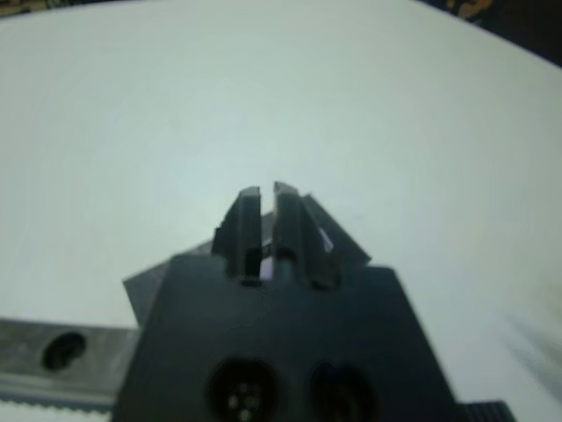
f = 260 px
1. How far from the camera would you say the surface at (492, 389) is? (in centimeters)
About 12.7 cm.
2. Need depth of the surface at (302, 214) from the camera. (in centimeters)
About 9.1 cm.
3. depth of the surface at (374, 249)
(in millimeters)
About 174 mm.
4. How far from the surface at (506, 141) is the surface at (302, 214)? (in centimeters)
About 30.9 cm.
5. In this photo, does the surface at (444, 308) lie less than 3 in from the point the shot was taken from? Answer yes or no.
No.
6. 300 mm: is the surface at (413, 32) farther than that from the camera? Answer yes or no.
Yes.
